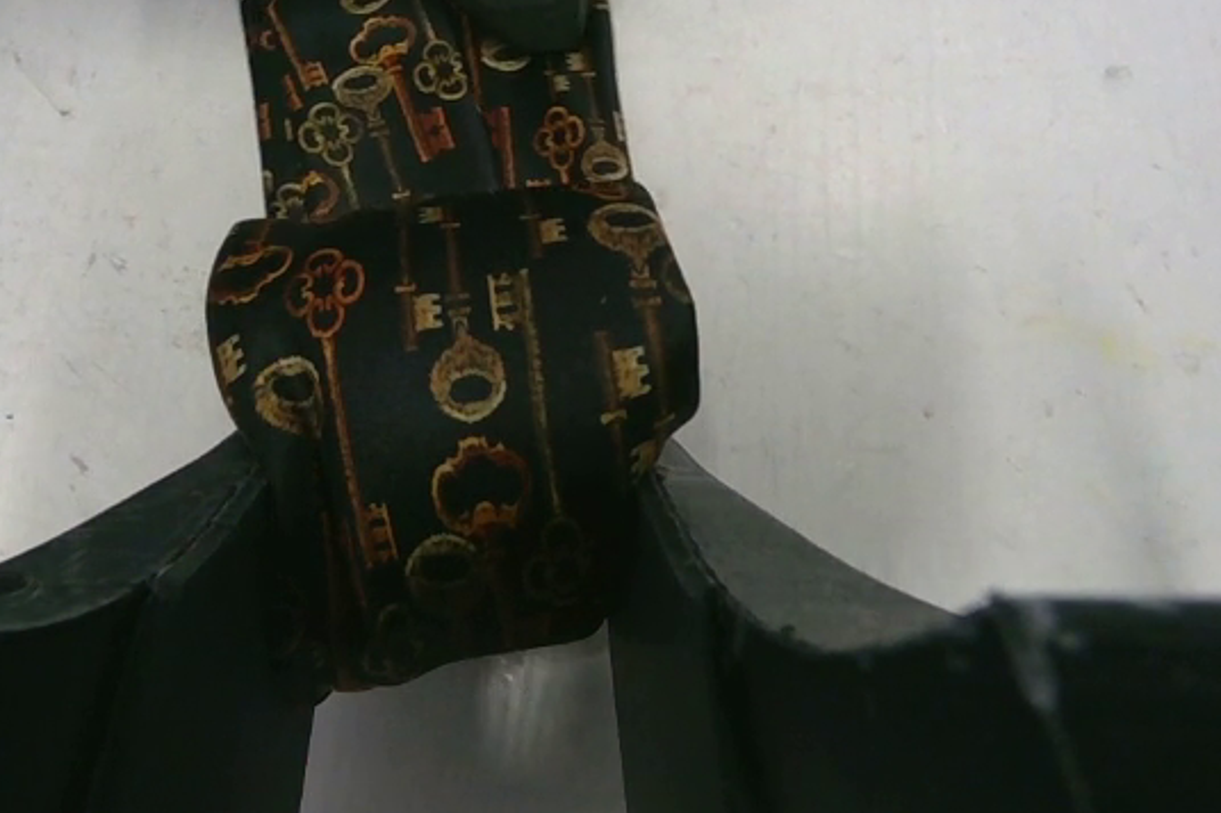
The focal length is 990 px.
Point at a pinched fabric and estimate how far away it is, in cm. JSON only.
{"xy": [452, 326], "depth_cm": 10.4}
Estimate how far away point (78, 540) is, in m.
0.087
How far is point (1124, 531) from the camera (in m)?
0.147
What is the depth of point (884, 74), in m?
0.180
